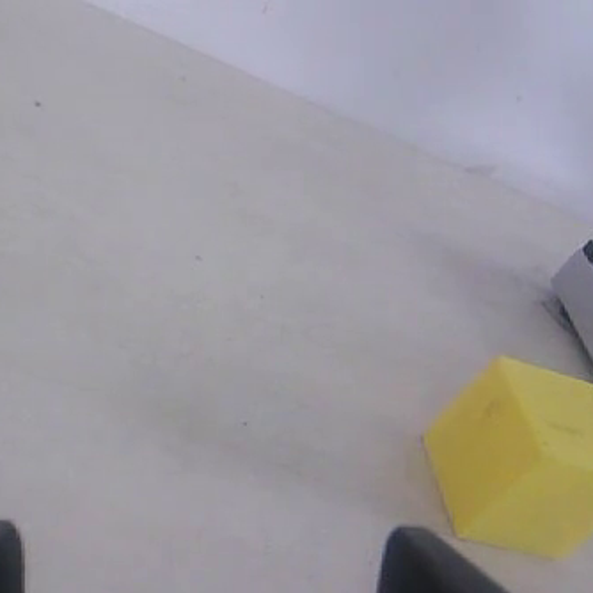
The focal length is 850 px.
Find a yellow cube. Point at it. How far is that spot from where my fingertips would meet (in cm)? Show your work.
Where the fingertips would meet: pixel (204, 587), depth ≈ 12.1 cm
Yellow cube: pixel (535, 466), depth ≈ 35.3 cm
Ahead = object depth − fingertip depth = 35.3 − 12.1 = 23.2 cm
Right of the fingertips ≈ 13.6 cm
Down from the fingertips ≈ 0.4 cm
Straight-line distance = √(ahead² + right² + down²) = √(23.2² + 13.6² + 0.4²) = 26.9 cm
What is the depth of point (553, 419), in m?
0.370
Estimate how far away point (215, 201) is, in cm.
50.0
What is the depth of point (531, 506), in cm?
37.2
